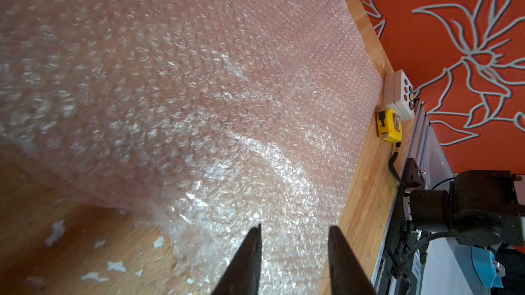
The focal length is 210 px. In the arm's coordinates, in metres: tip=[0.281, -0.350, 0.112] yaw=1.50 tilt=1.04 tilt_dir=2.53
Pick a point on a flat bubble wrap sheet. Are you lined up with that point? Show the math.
Flat bubble wrap sheet: at (188, 68)
Going straight down, the gripper lands at: (216, 224)
Error right in the picture ≈ -0.039 m
Error up in the picture ≈ 0.114 m
Picture right, in the arm's axes = (cos(yaw), sin(yaw)) = (cos(1.50), sin(1.50)) = (0.071, 0.997)
Picture up, in the arm's axes = (-sin(yaw), cos(yaw)) = (-0.997, 0.071)
Move = error right × picture right + error up × picture up = -0.039 × (0.071, 0.997) + 0.114 × (-0.997, 0.071) = (-0.116, -0.031) m
Target = tip + move = (0.281, -0.350) + (-0.116, -0.031) = (0.165, -0.381) m
Length of the move = √((-0.116)² + (-0.031)²) = 0.120 m
Lined up (within 0.02 m)? 0.120 ≥ 0.02, so no
